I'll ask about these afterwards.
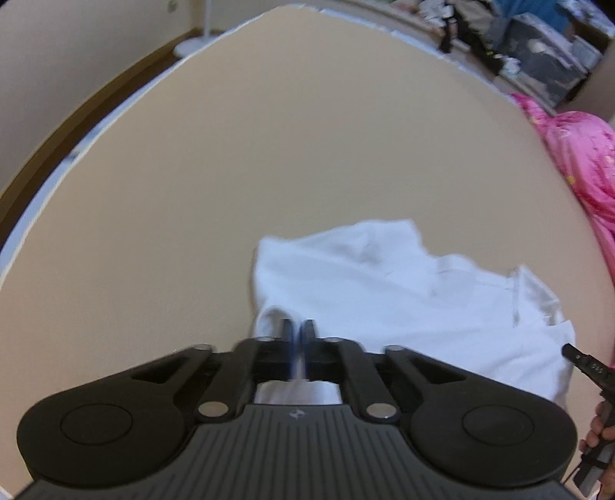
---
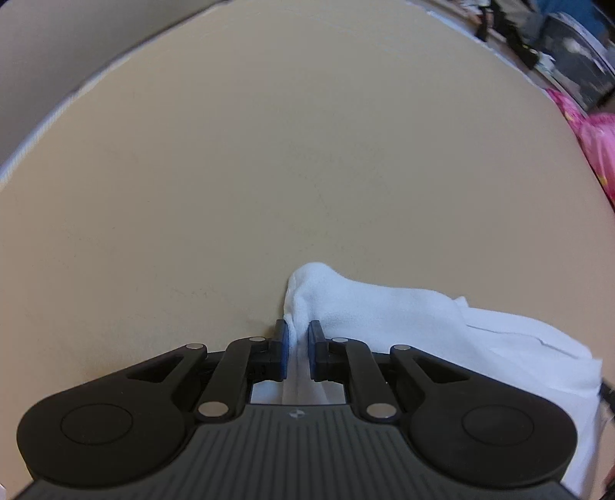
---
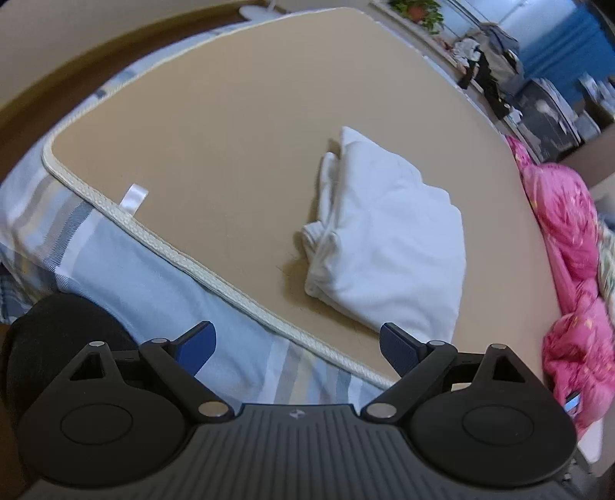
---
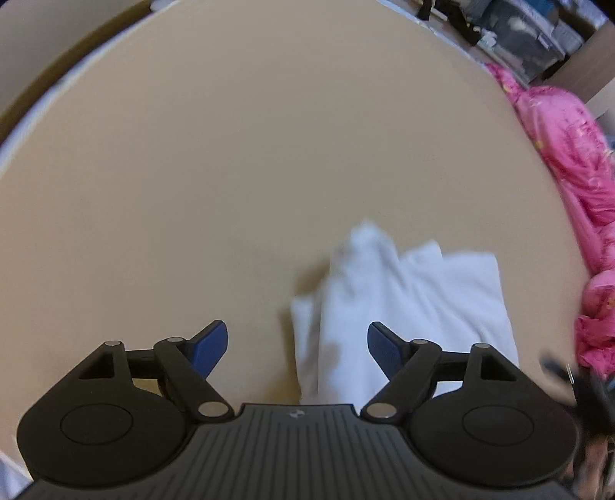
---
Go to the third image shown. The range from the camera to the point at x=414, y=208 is 41.8 cm.
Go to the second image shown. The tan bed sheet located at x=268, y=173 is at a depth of 23.2 cm.
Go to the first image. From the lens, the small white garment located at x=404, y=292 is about 27.1 cm away.
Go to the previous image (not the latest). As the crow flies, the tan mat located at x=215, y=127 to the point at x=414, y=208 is 31.5 cm.
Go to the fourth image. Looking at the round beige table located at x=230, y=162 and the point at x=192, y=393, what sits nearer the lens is the point at x=192, y=393.
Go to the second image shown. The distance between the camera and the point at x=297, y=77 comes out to 30.7 cm.
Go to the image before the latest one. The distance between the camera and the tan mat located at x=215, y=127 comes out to 33.2 cm.
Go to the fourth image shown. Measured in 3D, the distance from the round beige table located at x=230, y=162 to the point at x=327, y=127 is 14.9 cm.
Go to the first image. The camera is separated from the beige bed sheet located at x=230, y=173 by 33.6 cm.
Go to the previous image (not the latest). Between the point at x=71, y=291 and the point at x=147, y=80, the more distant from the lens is the point at x=147, y=80.
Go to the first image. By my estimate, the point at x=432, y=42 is 133.5 cm from the camera.
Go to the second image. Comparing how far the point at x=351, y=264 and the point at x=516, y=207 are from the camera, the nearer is the point at x=351, y=264.
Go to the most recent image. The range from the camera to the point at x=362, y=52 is 49.8 cm.
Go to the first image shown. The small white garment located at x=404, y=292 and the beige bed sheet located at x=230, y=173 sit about 24.5 cm from each other.
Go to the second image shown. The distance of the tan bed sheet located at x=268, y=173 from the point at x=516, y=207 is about 32.8 cm.
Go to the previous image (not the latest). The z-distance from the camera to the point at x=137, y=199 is 25.1 cm.
